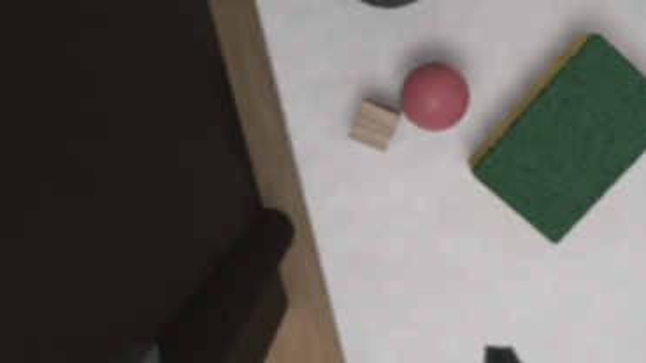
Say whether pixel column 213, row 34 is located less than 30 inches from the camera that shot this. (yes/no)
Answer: no
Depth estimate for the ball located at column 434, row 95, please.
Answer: ~13.5 inches
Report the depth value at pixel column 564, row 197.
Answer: ~13.9 inches
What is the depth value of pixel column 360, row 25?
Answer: ~15.0 inches
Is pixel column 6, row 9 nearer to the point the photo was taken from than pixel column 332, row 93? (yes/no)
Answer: no
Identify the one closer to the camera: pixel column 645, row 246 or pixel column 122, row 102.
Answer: pixel column 645, row 246
